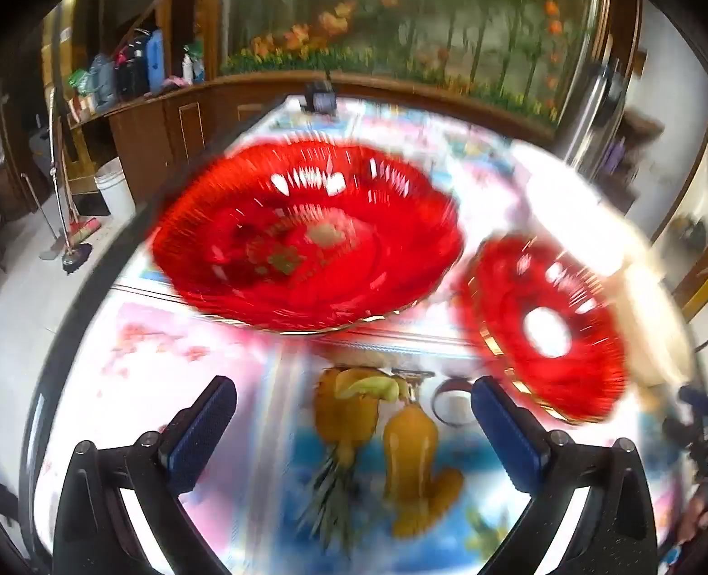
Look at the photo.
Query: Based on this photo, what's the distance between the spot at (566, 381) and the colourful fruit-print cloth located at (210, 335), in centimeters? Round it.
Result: Roughly 24 centimeters
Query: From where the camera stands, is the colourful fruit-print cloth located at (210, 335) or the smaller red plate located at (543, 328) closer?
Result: The colourful fruit-print cloth
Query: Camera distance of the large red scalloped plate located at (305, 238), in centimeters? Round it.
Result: Roughly 21 centimeters
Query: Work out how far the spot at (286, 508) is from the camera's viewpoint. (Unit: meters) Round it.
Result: Roughly 0.09 meters
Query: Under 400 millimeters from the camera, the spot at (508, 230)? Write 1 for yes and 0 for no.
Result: 1
